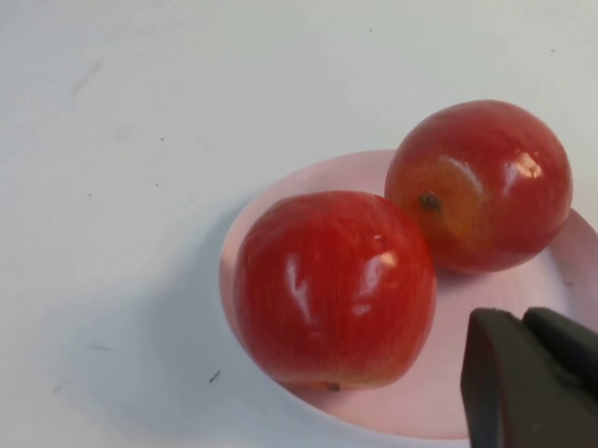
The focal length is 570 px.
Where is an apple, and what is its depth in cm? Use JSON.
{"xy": [334, 287], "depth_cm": 19.1}
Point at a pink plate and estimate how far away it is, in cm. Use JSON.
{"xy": [418, 406], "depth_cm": 23.7}
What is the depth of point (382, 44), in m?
0.49
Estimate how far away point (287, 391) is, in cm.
23.5
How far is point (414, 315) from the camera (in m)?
0.20
